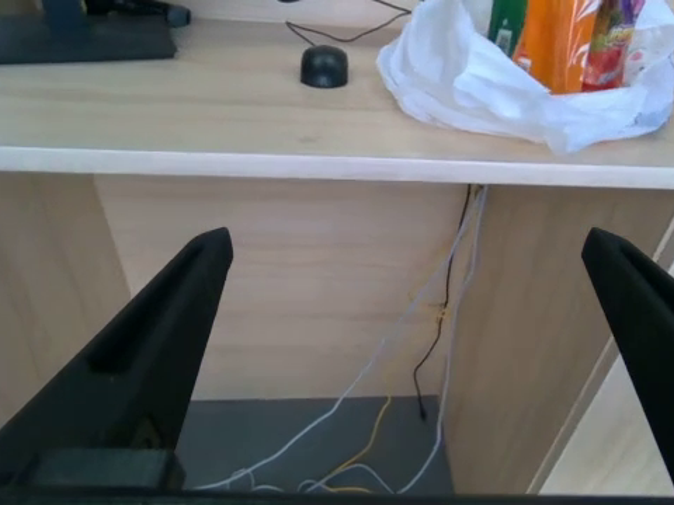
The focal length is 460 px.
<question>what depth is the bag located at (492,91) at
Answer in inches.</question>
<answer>12.7 inches</answer>
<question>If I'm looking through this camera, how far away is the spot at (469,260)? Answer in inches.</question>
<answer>37.1 inches</answer>
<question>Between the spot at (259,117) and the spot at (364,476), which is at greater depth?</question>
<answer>the spot at (364,476)</answer>
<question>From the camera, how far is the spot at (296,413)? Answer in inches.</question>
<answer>48.0 inches</answer>
